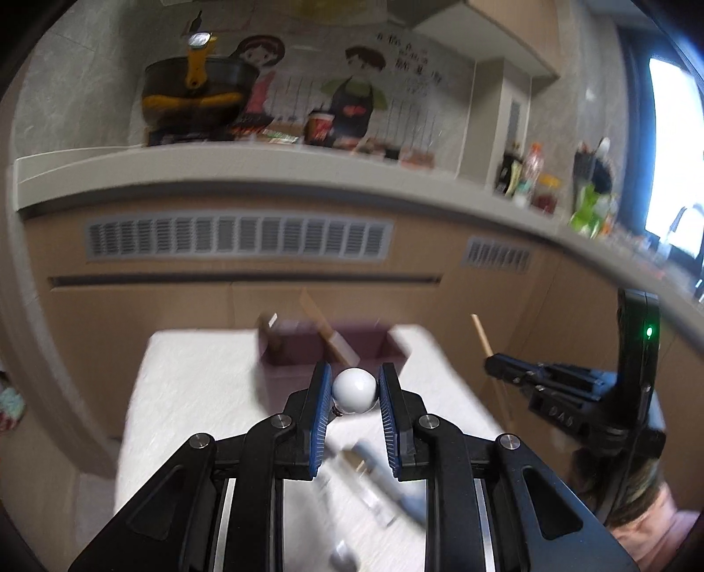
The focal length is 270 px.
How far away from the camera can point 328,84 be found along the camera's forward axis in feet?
2.436

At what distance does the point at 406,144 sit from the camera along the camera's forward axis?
94.3 cm

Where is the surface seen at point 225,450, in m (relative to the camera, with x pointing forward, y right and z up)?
(0.064, -0.038, -0.045)

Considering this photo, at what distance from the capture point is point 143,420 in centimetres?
25.3

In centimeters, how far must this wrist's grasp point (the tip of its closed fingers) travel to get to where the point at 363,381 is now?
1.6

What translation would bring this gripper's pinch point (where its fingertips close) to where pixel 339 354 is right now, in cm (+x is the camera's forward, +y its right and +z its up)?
(22.4, -1.7, -4.2)

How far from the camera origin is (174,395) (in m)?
0.310

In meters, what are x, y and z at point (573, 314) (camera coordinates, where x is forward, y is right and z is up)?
(0.590, 0.638, -0.049)

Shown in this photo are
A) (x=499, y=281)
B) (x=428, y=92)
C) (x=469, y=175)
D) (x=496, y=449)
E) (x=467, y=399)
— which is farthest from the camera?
(x=469, y=175)

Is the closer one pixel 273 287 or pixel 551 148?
pixel 273 287

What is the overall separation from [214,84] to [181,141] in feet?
0.533

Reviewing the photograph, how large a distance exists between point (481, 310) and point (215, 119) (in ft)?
2.697

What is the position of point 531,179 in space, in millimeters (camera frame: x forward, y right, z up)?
(795, 679, 447)

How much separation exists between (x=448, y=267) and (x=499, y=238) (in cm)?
16.8

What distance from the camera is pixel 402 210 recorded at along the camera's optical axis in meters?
0.475

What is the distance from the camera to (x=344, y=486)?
257 mm

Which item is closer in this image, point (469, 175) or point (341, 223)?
point (341, 223)

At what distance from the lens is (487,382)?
35.98 inches

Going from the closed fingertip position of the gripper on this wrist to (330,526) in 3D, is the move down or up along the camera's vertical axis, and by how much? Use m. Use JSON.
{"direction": "down", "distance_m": 0.206}

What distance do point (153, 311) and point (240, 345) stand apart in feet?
0.612

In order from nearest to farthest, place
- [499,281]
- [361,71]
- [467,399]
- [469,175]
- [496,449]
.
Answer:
[496,449]
[467,399]
[499,281]
[361,71]
[469,175]

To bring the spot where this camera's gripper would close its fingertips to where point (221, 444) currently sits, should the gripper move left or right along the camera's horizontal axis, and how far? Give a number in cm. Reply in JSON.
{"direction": "left", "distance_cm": 3.9}

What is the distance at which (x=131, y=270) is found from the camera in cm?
35.6

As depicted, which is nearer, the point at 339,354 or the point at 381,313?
the point at 339,354

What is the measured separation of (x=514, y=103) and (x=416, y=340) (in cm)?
108.3

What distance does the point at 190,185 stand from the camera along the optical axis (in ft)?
1.106

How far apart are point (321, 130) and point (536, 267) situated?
2.653 ft
